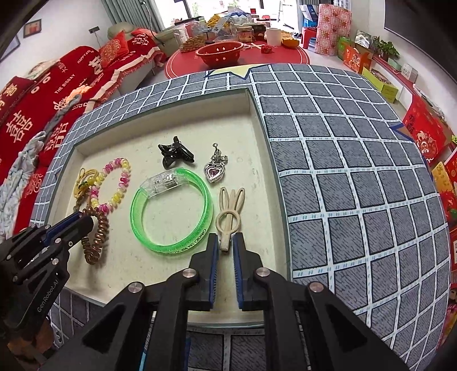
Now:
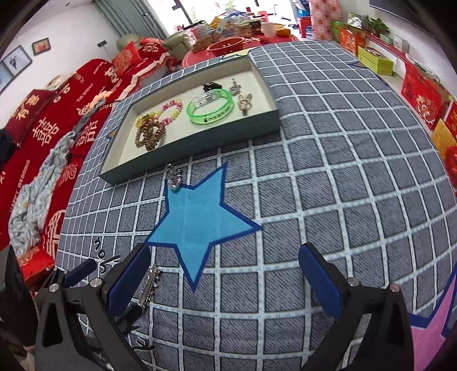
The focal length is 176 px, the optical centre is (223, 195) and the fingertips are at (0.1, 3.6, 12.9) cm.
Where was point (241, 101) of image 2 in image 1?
[224, 212]
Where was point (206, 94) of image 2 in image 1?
[165, 174]
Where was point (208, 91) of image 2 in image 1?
[168, 169]
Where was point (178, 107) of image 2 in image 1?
[122, 182]
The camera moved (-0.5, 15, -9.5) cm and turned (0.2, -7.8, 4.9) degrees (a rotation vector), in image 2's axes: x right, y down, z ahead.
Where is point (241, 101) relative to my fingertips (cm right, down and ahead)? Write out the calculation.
Match in image 1: (224, 212)
Lens distortion: too large to triangulate
Depth ≈ 23.5 cm
Right of the camera ≈ 2.7 cm
Down from the camera ≈ -14.0 cm
Offset = (right, down, depth) − fingertips = (2.7, -14.0, 23.5) − (0.1, 3.6, 12.9) = (2.6, -17.6, 10.6) cm
Would closing now pinch that exact spot? no
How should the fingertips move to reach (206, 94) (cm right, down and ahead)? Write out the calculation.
Match in image 1: (165, 174)
Lens distortion: too large to triangulate
Depth ≈ 25.5 cm
Right of the camera ≈ -2.9 cm
Down from the camera ≈ -16.7 cm
Offset = (right, down, depth) − fingertips = (-2.9, -16.7, 25.5) − (0.1, 3.6, 12.9) = (-3.0, -20.3, 12.6) cm
Would closing now pinch that exact spot? no
